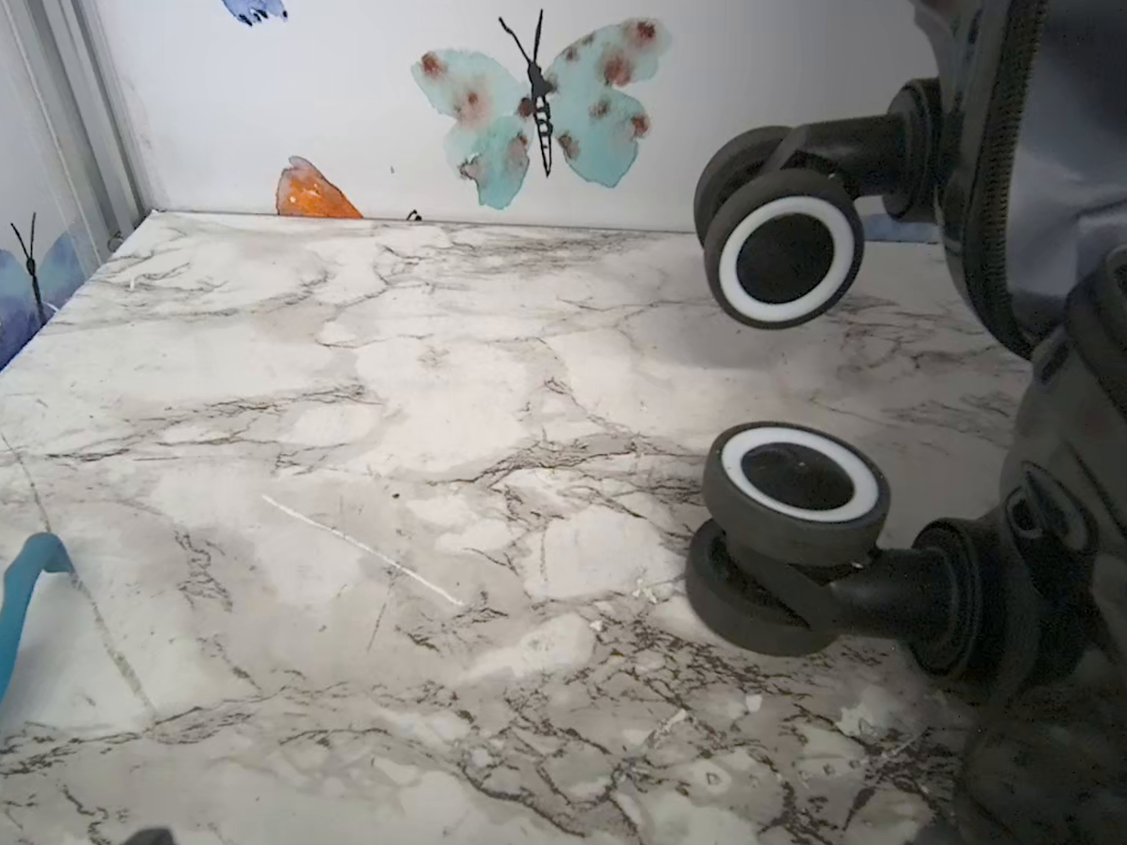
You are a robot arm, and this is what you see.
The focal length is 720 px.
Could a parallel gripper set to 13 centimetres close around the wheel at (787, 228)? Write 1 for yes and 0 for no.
1
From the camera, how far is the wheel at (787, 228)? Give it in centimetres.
Around 24.4 centimetres.
